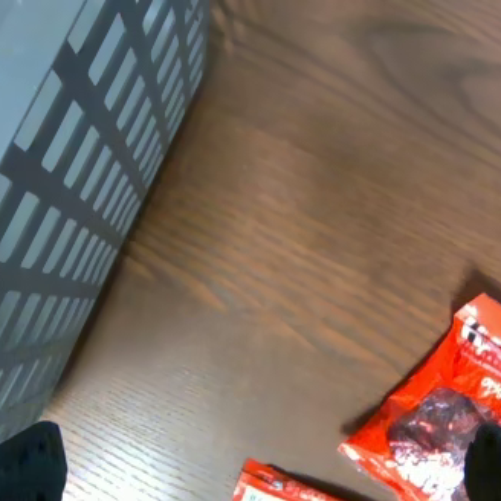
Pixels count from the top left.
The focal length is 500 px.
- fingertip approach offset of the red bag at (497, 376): 21.2 centimeters
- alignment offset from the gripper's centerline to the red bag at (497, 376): right: 16.6 centimeters, down: 14.5 centimeters
